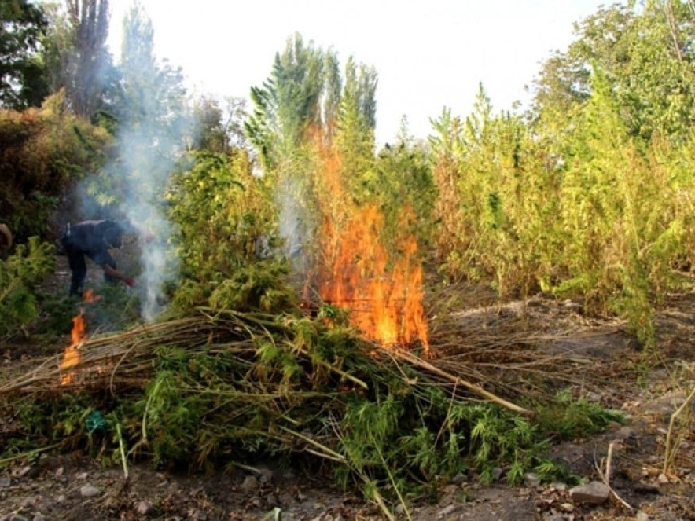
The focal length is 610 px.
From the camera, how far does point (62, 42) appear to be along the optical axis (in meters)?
18.0

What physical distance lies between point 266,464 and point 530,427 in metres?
1.35

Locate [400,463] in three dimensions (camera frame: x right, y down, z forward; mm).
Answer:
(264, 1007, 3009)

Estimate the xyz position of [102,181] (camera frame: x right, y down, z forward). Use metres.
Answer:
(-2.17, -0.70, 5.37)

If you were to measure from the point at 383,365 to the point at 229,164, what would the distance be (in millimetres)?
2789

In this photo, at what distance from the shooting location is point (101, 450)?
298 centimetres

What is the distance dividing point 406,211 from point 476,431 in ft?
6.80

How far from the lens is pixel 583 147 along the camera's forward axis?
556cm

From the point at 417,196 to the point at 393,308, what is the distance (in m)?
1.06

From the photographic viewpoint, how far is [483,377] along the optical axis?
3.56 m

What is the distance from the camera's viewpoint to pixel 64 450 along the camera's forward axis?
3059 millimetres

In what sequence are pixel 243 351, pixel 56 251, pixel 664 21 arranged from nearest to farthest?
1. pixel 243 351
2. pixel 56 251
3. pixel 664 21

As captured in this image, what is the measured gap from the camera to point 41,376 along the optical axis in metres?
3.24

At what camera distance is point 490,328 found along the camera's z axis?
4.53 meters

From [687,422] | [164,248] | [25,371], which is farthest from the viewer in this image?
[164,248]

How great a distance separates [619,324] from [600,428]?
2.23 meters

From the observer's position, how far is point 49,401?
3.22 metres

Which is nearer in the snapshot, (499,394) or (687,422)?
(687,422)

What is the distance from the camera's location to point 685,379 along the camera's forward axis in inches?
145

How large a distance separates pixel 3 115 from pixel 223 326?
817 cm

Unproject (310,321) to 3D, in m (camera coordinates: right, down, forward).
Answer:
(-0.21, 0.34, 3.44)

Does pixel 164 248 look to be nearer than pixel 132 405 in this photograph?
No

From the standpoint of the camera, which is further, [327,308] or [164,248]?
[164,248]
